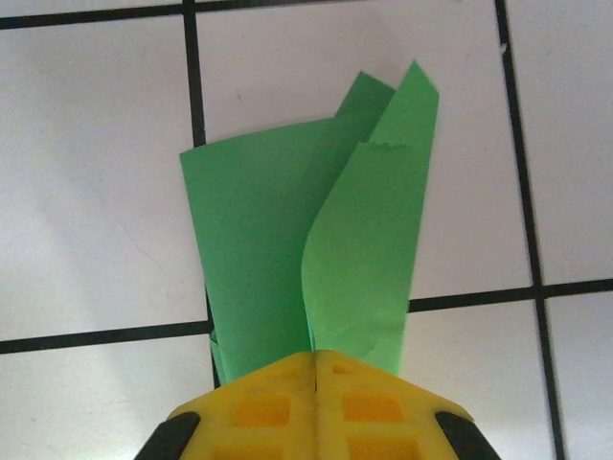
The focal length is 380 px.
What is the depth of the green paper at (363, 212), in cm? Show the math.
Real size ≈ 3.0 cm
Edges: (323, 206), (420, 221)
Size in the image = √((420 − 323)² + (221 − 206)²) = 98 px
Distance = focal length × real size / size in the image = 380 × 3.0 / 98 = 11.6 cm
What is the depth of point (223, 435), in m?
0.059
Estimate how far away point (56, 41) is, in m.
0.118
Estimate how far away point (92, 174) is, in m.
0.116
